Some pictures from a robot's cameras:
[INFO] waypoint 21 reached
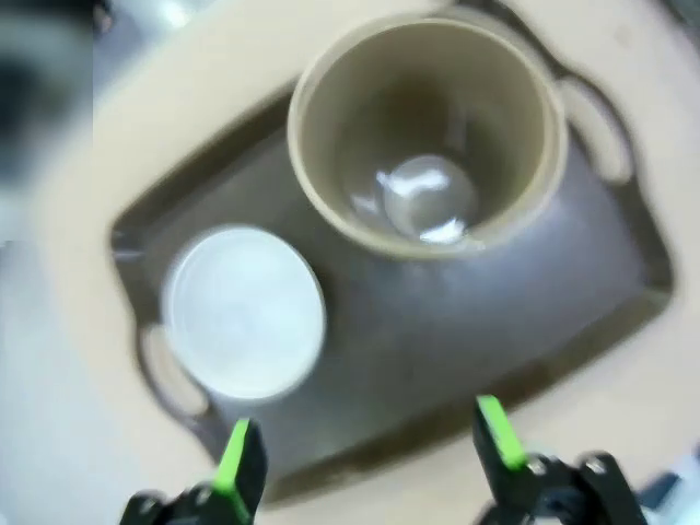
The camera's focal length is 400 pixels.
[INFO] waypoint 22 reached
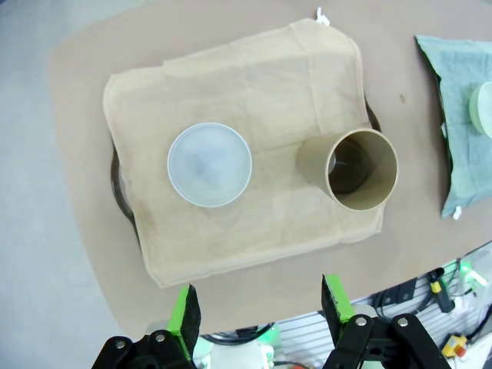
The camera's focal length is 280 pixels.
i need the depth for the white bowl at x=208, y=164 About 407mm
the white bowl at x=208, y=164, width About 126mm
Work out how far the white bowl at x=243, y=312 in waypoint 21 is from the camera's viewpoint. About 287mm
